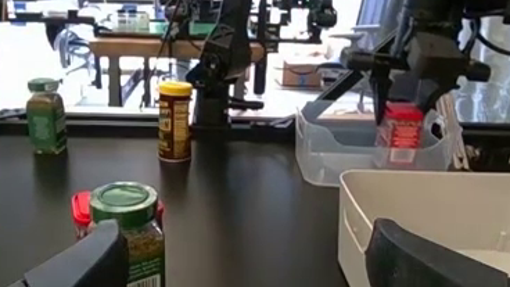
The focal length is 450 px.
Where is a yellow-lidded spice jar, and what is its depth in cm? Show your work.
Pixel: (175, 136)
Edges: (174, 161), (176, 82)
Size in the image = √((176 - 174)² + (161 - 82)²) = 79 px
Real size ≈ 11.8 cm
Depth = focal length × real size / size in the image = 450 × 11.8 / 79 = 67.2 cm
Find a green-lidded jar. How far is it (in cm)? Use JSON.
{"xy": [122, 201], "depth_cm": 31.0}
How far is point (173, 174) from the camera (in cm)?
63.4
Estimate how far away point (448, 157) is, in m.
0.62
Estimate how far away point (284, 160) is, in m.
0.70
